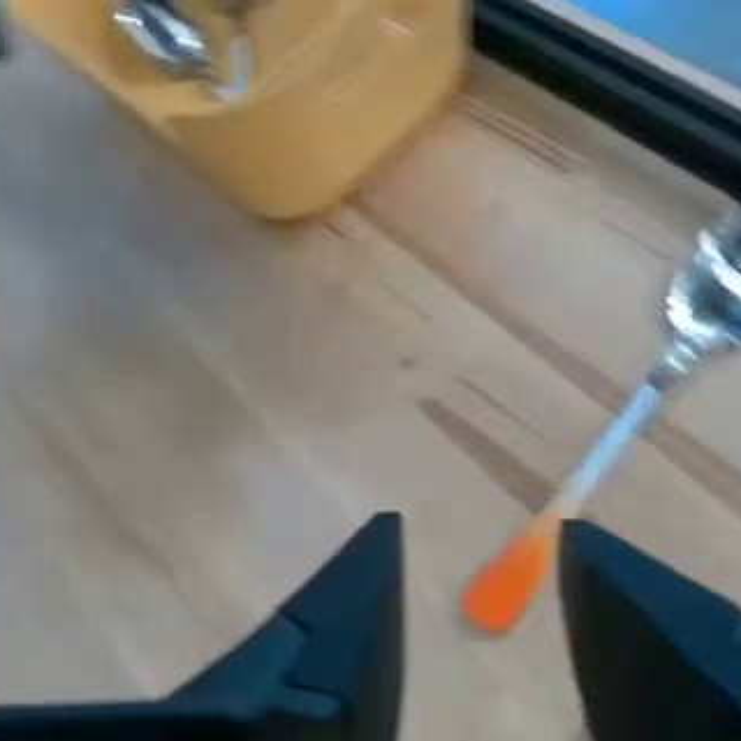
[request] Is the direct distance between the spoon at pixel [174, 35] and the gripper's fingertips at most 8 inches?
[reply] no
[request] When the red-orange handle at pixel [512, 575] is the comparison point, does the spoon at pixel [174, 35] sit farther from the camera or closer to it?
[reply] farther
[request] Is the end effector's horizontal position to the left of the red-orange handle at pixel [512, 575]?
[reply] yes
